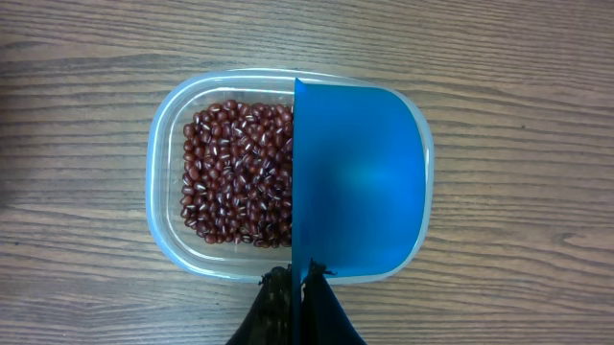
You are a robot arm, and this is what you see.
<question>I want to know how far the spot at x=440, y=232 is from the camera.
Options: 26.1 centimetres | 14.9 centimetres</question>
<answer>26.1 centimetres</answer>
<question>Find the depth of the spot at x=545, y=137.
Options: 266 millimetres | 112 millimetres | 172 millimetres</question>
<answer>266 millimetres</answer>
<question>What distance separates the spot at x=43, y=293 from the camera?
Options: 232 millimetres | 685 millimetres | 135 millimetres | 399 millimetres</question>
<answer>232 millimetres</answer>
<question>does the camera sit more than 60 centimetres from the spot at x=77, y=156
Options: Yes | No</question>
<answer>No</answer>
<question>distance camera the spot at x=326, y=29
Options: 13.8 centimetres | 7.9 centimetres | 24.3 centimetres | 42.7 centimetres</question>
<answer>24.3 centimetres</answer>
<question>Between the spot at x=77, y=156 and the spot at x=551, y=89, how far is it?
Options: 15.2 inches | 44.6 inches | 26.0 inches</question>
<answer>15.2 inches</answer>
